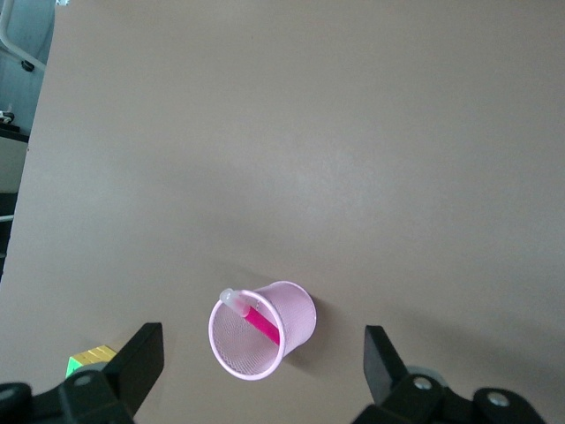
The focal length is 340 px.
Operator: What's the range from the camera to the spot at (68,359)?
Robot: Roughly 615 millimeters.
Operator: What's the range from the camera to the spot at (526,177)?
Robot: Roughly 330 millimeters.
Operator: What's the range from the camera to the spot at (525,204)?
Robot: Roughly 330 millimeters.
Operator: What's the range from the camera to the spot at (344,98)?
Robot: Roughly 412 millimeters.
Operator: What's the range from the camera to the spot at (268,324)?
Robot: Roughly 397 millimeters.
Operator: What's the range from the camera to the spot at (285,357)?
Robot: Roughly 434 millimeters.
